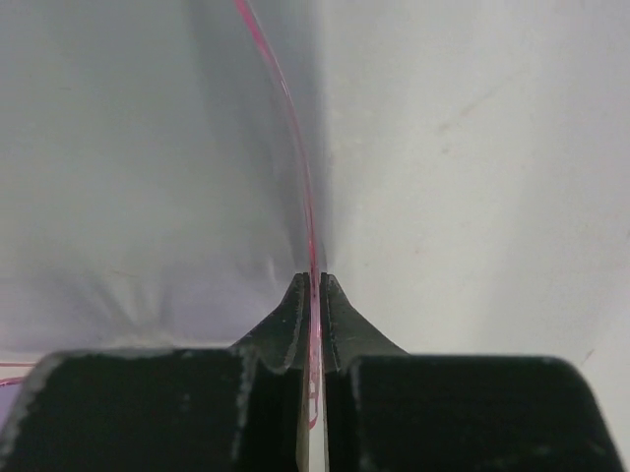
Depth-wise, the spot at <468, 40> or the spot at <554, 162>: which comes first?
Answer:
The spot at <468, 40>
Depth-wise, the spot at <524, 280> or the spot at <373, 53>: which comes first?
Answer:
The spot at <373, 53>
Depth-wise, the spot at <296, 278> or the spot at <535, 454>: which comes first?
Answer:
The spot at <535, 454>
